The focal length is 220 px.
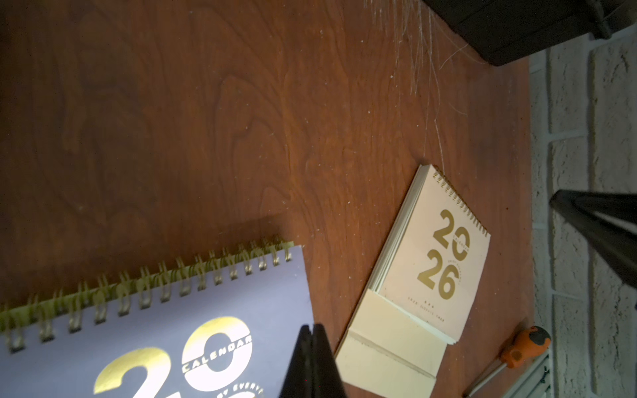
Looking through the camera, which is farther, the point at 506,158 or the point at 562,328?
the point at 562,328

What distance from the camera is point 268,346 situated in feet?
0.445

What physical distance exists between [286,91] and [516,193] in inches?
15.25

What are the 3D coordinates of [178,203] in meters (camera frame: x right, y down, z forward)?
(-0.084, 0.001, 0.138)

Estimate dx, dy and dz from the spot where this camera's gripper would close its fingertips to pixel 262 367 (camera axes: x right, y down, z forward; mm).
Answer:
(-31, 43, 39)

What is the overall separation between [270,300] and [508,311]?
40.0cm

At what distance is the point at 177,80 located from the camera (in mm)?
136

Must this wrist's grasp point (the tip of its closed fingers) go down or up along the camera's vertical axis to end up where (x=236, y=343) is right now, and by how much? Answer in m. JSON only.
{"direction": "down", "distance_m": 0.026}

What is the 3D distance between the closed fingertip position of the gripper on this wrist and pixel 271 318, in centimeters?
5.2

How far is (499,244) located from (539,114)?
240mm

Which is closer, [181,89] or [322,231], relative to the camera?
[181,89]

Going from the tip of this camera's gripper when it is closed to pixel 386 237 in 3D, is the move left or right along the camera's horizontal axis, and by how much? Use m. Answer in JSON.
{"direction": "right", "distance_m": 0.072}

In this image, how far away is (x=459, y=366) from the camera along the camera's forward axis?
0.287 meters

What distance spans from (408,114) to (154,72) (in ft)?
0.715

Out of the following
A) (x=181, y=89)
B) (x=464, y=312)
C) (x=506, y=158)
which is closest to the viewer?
(x=181, y=89)

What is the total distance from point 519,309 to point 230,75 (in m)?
0.503

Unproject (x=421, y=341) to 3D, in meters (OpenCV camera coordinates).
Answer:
(0.117, 0.144, 0.244)

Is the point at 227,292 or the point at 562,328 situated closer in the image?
the point at 227,292

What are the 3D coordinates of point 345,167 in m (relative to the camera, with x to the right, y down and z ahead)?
(0.027, -0.027, 0.196)

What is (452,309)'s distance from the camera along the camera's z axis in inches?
10.11

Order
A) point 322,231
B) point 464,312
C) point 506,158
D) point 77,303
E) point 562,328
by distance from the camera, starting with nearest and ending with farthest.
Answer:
point 77,303
point 322,231
point 464,312
point 506,158
point 562,328

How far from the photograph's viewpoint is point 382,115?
21.5 centimetres

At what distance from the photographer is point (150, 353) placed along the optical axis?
4.29 inches

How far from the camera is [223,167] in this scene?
0.149m

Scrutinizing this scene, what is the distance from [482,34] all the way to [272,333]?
0.361 m

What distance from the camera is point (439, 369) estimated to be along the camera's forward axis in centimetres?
27.0

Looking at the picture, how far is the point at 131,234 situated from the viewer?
0.127m
